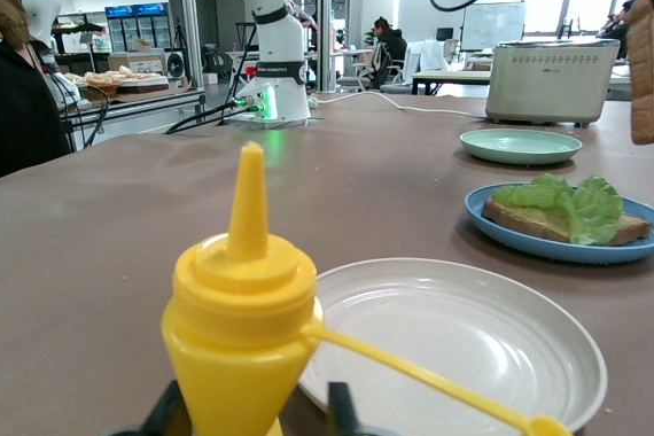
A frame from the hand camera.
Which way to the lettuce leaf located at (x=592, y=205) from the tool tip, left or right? Right.
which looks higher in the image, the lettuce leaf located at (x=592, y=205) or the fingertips The lettuce leaf located at (x=592, y=205) is higher in the image.
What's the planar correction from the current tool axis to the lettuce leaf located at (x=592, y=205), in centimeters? Go 32.8 cm right and 6.3 cm up.
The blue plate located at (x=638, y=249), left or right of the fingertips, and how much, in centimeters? It's 32.4 cm right.
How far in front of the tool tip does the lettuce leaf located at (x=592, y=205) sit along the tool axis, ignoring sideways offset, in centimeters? I'd say 30.0 cm.
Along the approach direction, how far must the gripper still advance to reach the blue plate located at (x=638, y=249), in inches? Looks like 9.1 in.
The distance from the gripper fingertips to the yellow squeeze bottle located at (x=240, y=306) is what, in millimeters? About 76 mm straight-line.
